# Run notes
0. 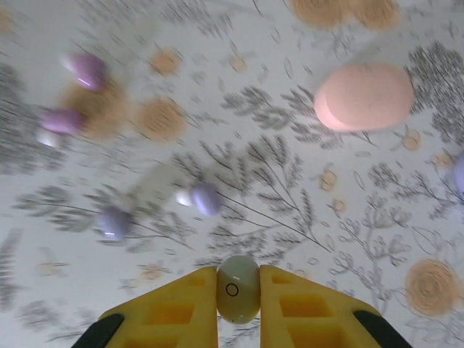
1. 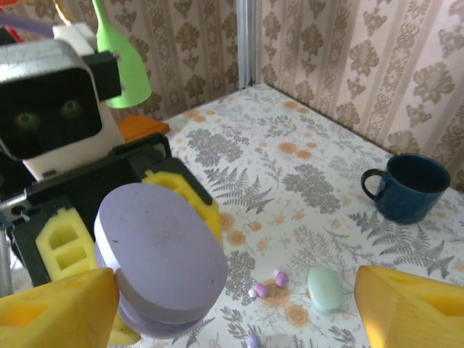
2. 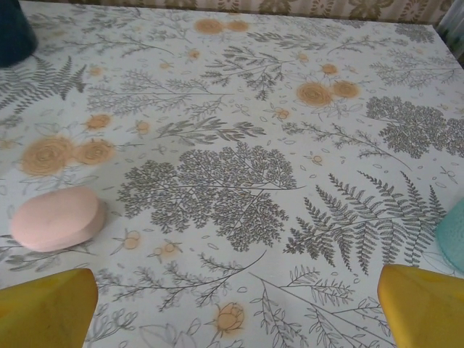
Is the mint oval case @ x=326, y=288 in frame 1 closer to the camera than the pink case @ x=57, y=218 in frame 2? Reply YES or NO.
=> NO
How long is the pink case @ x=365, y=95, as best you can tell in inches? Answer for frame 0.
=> 2.4 inches
